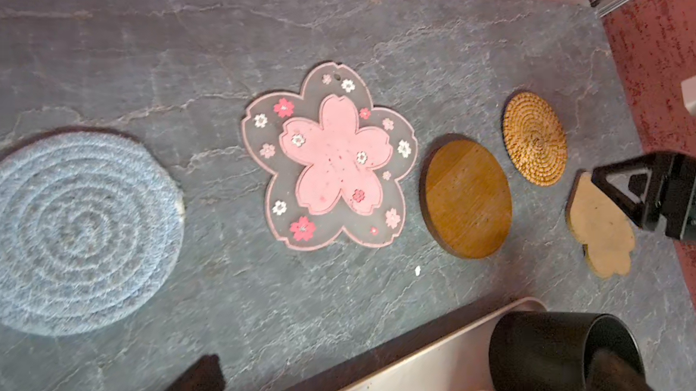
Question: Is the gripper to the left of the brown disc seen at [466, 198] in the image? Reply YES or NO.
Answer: YES

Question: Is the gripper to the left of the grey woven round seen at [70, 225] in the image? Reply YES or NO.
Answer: NO

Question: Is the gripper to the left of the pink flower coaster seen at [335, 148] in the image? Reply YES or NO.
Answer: NO

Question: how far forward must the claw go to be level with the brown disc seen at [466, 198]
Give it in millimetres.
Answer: 264 mm

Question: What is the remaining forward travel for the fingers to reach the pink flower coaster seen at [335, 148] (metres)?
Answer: 0.240 m

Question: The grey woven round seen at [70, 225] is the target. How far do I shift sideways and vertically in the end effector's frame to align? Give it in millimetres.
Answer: left: 193 mm, then down: 54 mm

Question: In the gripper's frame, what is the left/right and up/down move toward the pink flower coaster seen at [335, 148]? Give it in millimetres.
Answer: left: 58 mm, then down: 66 mm

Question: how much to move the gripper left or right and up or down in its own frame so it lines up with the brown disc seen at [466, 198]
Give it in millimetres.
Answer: right: 60 mm, then down: 129 mm

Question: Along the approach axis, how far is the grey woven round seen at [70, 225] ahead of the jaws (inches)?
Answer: 4.9 in

